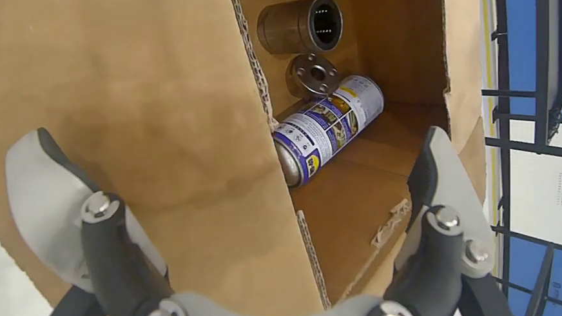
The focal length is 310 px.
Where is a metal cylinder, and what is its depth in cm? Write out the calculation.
Location: (300, 26)
Edges: (257, 36), (342, 19)
Span in pixels = sqrt((342 - 257)**2 + (36 - 19)**2) = 87 px
Real span ~ 8.4 cm
Depth = focal length * real span / span in pixels = 310 * 8.4 / 87 = 29.9 cm
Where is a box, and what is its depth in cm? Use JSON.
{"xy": [120, 38], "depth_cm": 10.4}
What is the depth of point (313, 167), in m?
0.295
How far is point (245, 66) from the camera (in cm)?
11.9
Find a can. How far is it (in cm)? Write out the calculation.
Location: (309, 137)
Edges: (306, 107), (343, 146)
Span in pixels = sqrt((343 - 306)**2 + (146 - 107)**2) = 54 px
Real span ~ 5.5 cm
Depth = focal length * real span / span in pixels = 310 * 5.5 / 54 = 31.6 cm
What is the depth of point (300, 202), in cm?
29.0
